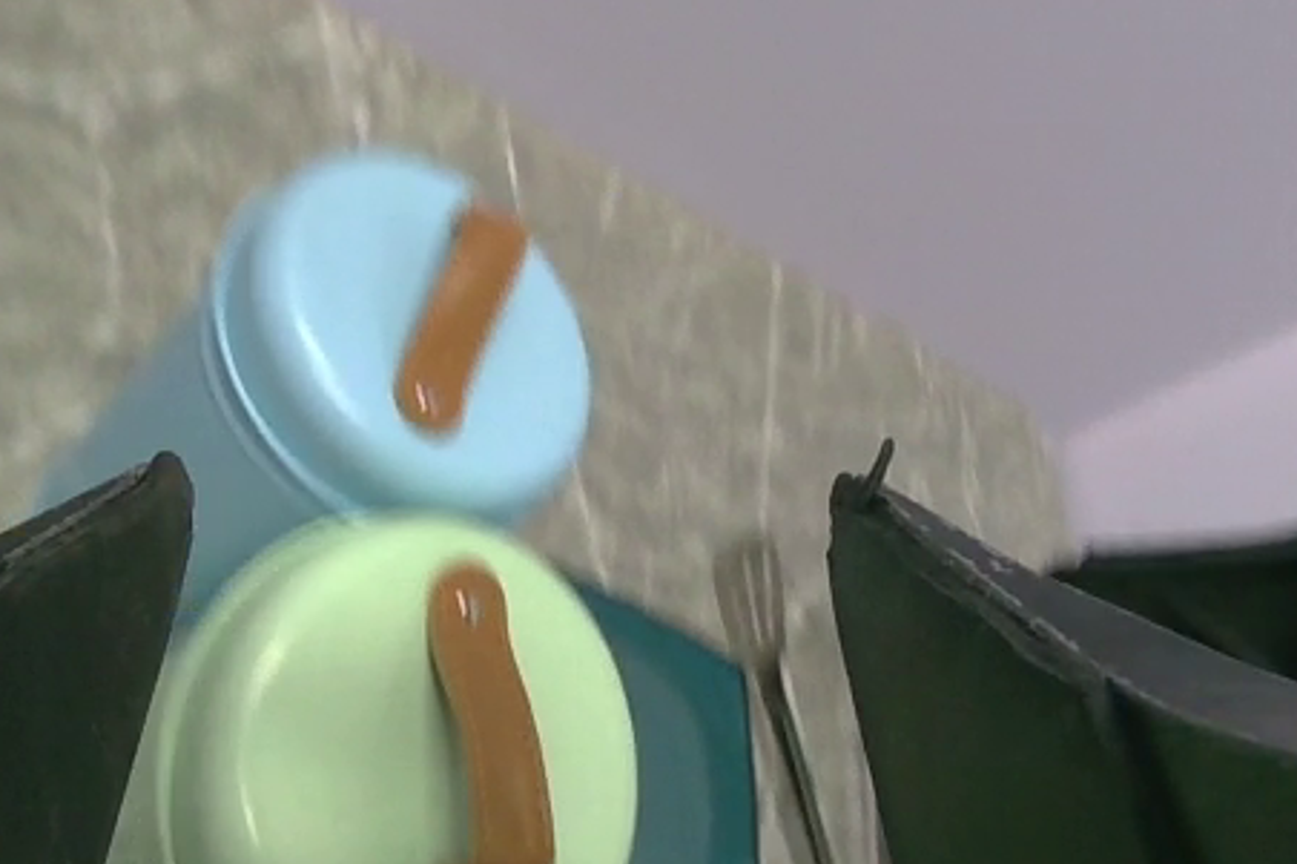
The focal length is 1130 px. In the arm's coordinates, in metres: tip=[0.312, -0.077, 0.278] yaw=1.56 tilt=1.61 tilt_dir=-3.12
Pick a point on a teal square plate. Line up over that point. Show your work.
Teal square plate: pixel (670, 813)
Where the gripper would land: (177, 742)
Error right in the image ≈ 0.258 m
Error up in the image ≈ 0.087 m, after correcting for the viewing angle (in raw pixels, the point is below the landing spot)
Image right, in the arm's axes = (cos(yaw), sin(yaw)) = (cos(1.56), sin(1.56)) = (0.011, 1.000)
Image up, in the arm's axes = (-sin(yaw), cos(yaw)) = (-1.000, 0.011)
Move = error right × image right + error up × image up = 0.258 × (0.011, 1.000) + 0.087 × (-1.000, 0.011) = (-0.084, 0.259) m
Goal = tip + move = (0.312, -0.077) + (-0.084, 0.259) = (0.228, 0.182) m
Distance to move = √((-0.084)² + 0.259²) = 0.272 m
Lined up already (within 0.02 m)? 0.272 ≥ 0.02, so no
